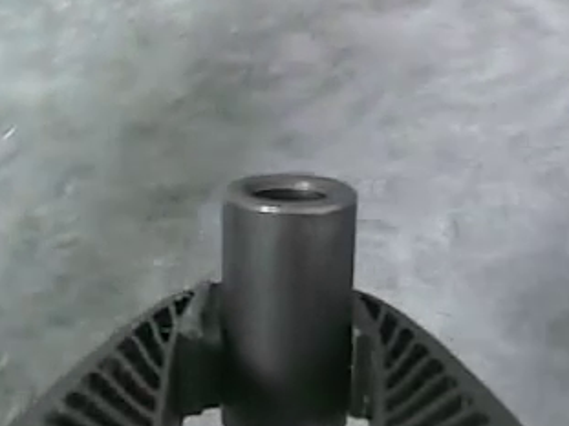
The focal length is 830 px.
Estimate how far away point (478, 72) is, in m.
0.249
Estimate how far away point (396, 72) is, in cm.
25.4
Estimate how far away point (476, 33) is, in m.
0.254
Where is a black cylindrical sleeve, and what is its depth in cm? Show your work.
Location: (288, 286)
Edges: (219, 310), (351, 314)
Size in pixels = √((351 - 219)² + (314 - 310)²) = 132 px
True size ≈ 2.0 cm
Distance from the camera = focal length · true size / size in pixels = 830 · 2.0 / 132 = 12.6 cm
